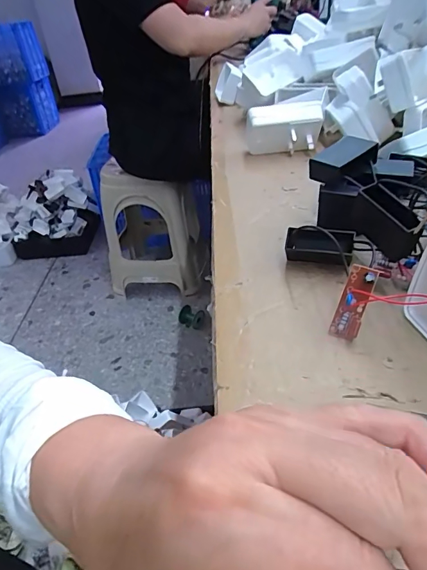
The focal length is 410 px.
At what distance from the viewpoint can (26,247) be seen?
2.02m

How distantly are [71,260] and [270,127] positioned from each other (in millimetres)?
1634

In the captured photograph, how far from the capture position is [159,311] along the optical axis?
5.141 ft

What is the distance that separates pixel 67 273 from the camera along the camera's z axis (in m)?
1.89

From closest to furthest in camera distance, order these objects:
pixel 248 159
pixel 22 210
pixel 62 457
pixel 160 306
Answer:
pixel 62 457, pixel 248 159, pixel 160 306, pixel 22 210

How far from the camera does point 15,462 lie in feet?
0.53

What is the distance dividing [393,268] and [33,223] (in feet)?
6.40

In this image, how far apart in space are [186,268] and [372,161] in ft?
4.12

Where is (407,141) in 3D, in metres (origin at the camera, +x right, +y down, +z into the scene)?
(0.187, -0.137, 0.408)

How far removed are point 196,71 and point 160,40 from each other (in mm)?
315

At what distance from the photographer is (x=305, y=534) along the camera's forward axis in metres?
0.09

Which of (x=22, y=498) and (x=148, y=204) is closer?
(x=22, y=498)

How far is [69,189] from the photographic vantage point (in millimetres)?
1977

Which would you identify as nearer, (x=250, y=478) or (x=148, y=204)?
(x=250, y=478)

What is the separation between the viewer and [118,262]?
1.57 m

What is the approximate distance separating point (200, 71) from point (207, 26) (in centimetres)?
28.6

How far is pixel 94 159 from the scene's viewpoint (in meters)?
1.87

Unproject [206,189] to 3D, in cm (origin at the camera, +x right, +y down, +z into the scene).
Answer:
(-3.3, -41.7, 183.6)

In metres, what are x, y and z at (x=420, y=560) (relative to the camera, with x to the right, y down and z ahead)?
(0.046, 0.062, 0.089)

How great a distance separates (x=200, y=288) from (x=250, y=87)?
101.2 cm

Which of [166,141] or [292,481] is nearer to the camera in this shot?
[292,481]

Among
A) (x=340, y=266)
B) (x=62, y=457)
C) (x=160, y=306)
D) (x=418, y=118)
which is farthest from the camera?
(x=160, y=306)

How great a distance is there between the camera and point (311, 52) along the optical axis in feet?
1.86
